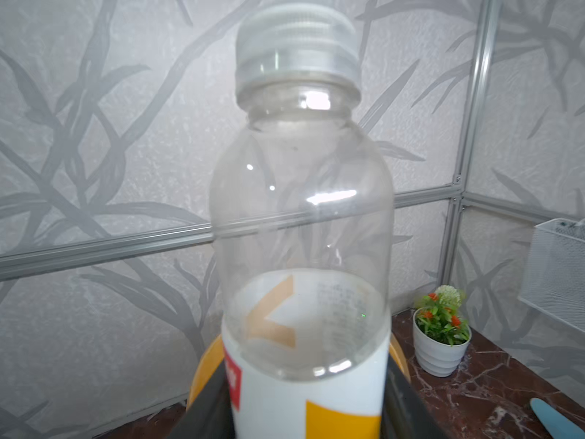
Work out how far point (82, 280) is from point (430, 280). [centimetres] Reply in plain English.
In the real scene, point (82, 280) and point (430, 280) are separated by 97.3 centimetres, point to point.
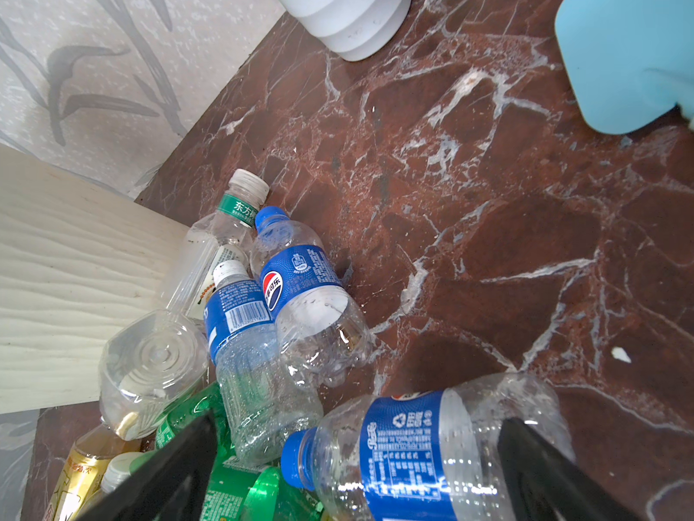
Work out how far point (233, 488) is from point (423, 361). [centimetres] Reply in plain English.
In the real scene, point (233, 488) and point (423, 361) are separated by 14.5 centimetres, point to point.
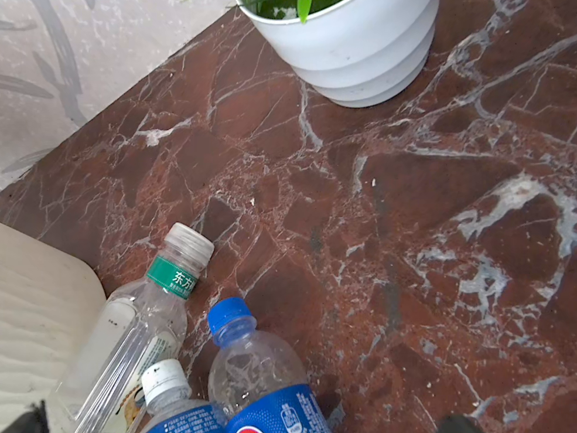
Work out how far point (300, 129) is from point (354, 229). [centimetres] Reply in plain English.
In the real scene, point (300, 129) and point (354, 229) are separated by 10.2 centimetres, point to point.
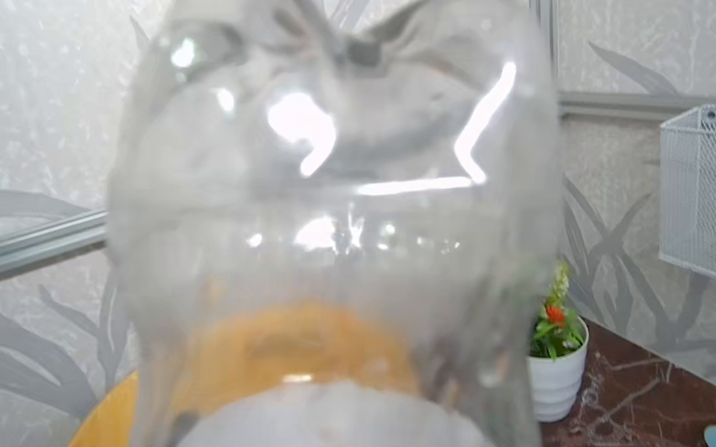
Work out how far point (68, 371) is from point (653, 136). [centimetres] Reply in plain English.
In the real scene, point (68, 371) and point (653, 136) are separated by 87.9 centimetres, point to point.
